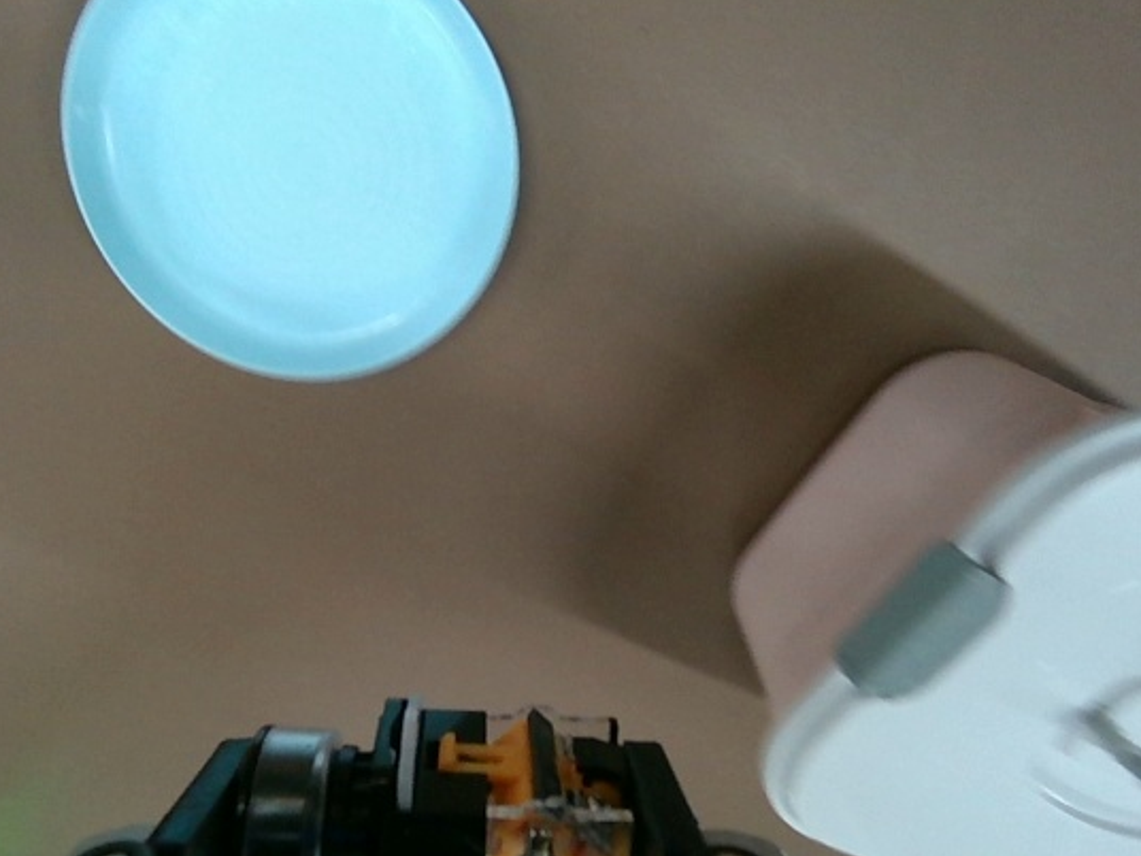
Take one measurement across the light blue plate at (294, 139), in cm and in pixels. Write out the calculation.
Actual size ≈ 18.6 cm
Edges: (71, 174), (518, 174)
Apparent size = 518 − 71 = 447 px
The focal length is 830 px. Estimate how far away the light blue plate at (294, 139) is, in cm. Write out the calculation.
Distance from the camera = focal length × actual size / apparent size = 830 × 18.6 / 447 = 34.5 cm
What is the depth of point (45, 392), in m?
0.405
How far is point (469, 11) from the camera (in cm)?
33.4
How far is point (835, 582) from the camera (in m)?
0.371
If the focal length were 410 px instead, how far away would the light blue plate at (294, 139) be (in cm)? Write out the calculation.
Distance from the camera = focal length × actual size / apparent size = 410 × 18.6 / 447 = 17.1 cm
